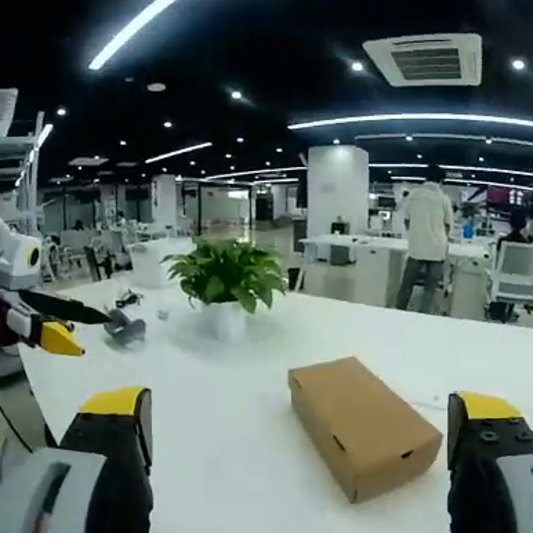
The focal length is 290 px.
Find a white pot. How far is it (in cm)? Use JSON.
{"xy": [225, 322], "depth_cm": 87.3}
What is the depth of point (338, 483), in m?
0.352
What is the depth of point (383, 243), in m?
3.353
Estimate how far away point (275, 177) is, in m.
5.807
